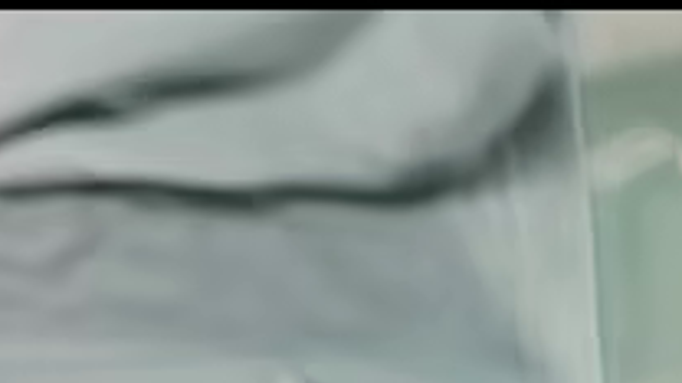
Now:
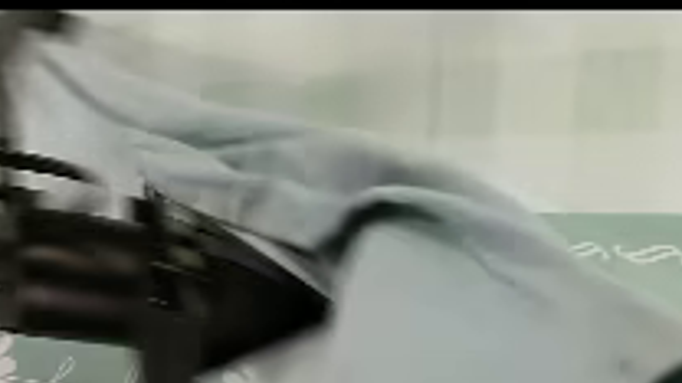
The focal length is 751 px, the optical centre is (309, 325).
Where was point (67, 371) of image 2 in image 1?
out of view
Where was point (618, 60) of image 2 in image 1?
out of view
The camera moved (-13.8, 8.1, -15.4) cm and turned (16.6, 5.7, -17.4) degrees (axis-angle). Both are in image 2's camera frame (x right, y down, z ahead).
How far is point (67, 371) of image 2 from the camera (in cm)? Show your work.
Same point in image 1: out of view, so can't triangulate
Depth ≈ 57.7 cm
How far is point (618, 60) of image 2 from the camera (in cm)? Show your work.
Same point in image 1: out of view, so can't triangulate
Depth ≈ 37.9 cm
